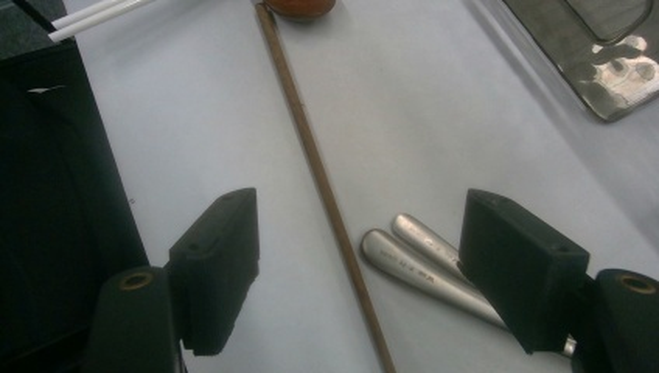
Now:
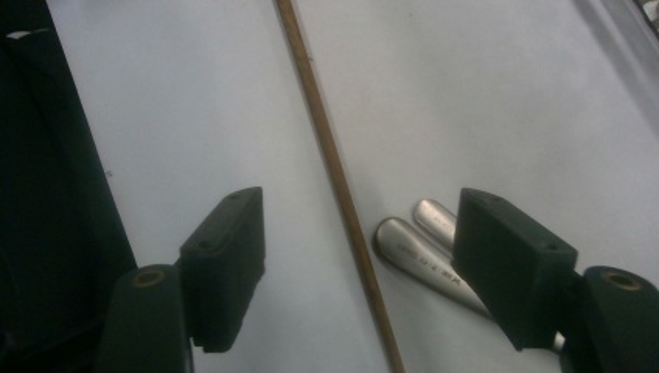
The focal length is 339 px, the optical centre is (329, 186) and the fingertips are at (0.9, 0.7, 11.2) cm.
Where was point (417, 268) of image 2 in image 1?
[397, 270]
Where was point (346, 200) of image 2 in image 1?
[335, 215]
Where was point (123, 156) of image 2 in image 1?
[144, 185]
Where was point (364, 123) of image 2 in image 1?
[348, 154]
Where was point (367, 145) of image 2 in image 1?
[351, 171]
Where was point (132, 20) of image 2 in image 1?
[152, 76]
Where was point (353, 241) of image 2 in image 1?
[342, 250]
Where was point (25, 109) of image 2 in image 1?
[47, 151]
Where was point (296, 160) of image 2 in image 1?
[291, 185]
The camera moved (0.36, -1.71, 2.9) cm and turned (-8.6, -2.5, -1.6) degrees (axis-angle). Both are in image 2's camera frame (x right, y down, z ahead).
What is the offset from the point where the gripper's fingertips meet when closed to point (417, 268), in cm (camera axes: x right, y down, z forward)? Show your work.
Match in image 1: (397, 270)
Lens distortion: small
With the camera's turn undone = (397, 270) rotated by (8.6, 2.5, 1.6) degrees = (409, 220)
Disparity in y = 220 - 268 = -48 px
Pixels from centre = 220 - 186 = 34 px
Depth = (focal length · move down - pixels from centre · move ahead) / disparity = (339 · (-1.71) - 34 · 2.9) / (-48) = (-579.69 - 98.6) / (-48) = -678.29 / (-48) = 14.1 cm
Right of the camera = (x - centre x) · depth / focal length = (417 - 329) · 14.1 / 339 = 3.7 cm
Down from the camera = (y - centre y) · depth / focal length = (268 - 186) · 14.1 / 339 = 3.4 cm
Offset = (right, down, depth) - fingertips = (3.7, 3.4, 14.1) - (0.9, 0.7, 11.2) = (2.8, 2.7, 2.9) cm
Between the fingers? no
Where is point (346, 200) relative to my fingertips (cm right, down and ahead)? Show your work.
Match in image 1: (335, 215)
Lens distortion: small
With the camera's turn undone = (335, 215) rotated by (8.6, 2.5, 1.6) degrees = (350, 164)
Disparity in y = 164 - 200 = -36 px
Pixels from centre = 164 - 186 = -22 px
Depth = (focal length · move down - pixels from centre · move ahead) / disparity = (339 · (-1.71) - (-22) · 2.9) / (-36) = (-579.69 - (-63.8)) / (-36) = -515.89 / (-36) = 14.3 cm
Right of the camera = (x - centre x) · depth / focal length = (346 - 329) · 14.3 / 339 = 0.7 cm
Down from the camera = (y - centre y) · depth / focal length = (200 - 186) · 14.3 / 339 = 0.6 cm
Offset = (right, down, depth) - fingertips = (0.7, 0.6, 14.3) - (0.9, 0.7, 11.2) = (-0.2, -0.1, 3.1) cm
Between the fingers? no
